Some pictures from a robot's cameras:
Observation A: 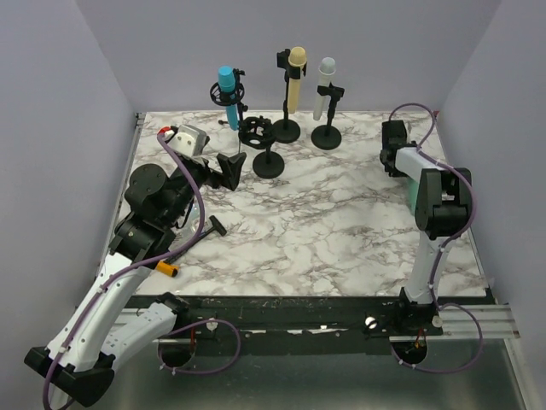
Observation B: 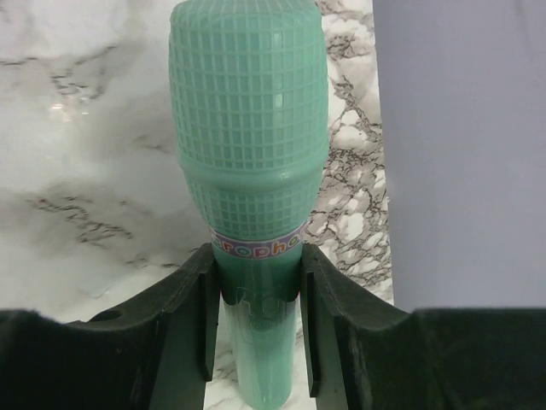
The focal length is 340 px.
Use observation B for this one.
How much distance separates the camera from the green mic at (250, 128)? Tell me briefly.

7.7cm or so.

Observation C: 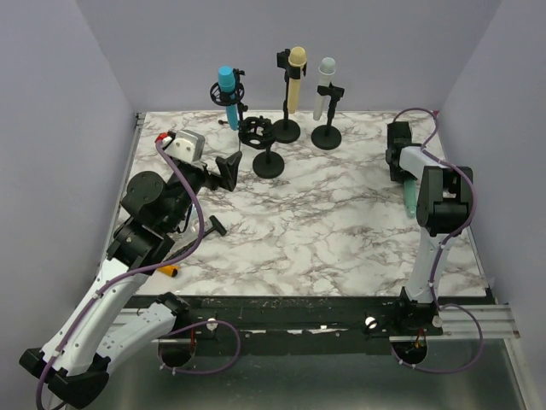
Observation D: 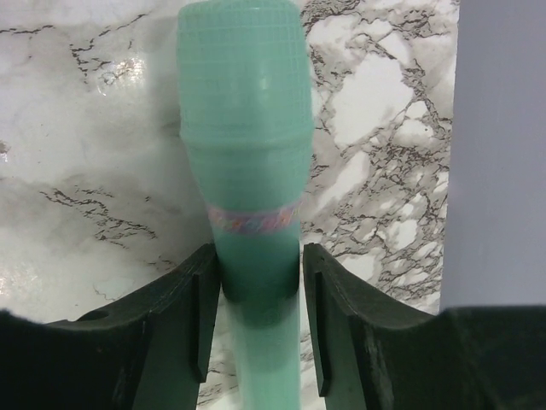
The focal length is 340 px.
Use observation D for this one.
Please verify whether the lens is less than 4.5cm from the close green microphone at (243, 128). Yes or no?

No

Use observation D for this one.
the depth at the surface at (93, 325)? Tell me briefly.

Looks like 6.2cm.

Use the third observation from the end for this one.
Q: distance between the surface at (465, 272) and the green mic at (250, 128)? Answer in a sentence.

That's roughly 28.6cm.

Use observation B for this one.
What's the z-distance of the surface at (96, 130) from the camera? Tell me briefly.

13.9cm.

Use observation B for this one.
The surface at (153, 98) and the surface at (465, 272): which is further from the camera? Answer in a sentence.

That would be the surface at (465, 272).

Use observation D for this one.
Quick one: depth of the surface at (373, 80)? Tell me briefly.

Somewhere near 17.3cm.

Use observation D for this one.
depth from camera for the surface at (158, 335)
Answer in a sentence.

The camera is 7.2cm from the surface at (158, 335).

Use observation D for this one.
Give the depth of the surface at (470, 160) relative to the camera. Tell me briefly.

24.8cm or so.

